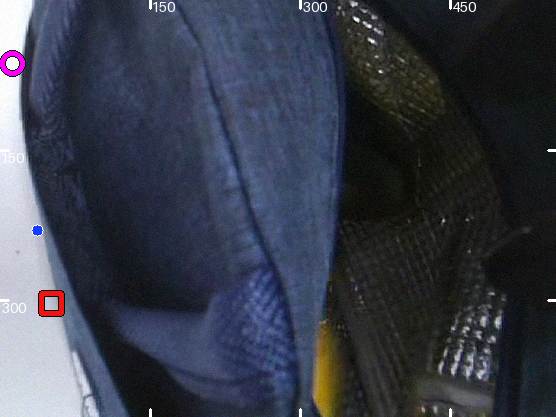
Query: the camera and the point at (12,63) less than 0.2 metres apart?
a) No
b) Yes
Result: a
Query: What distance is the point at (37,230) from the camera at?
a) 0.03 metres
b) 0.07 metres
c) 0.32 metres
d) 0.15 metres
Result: c
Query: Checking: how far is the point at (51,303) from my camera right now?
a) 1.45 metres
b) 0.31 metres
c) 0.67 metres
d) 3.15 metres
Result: b
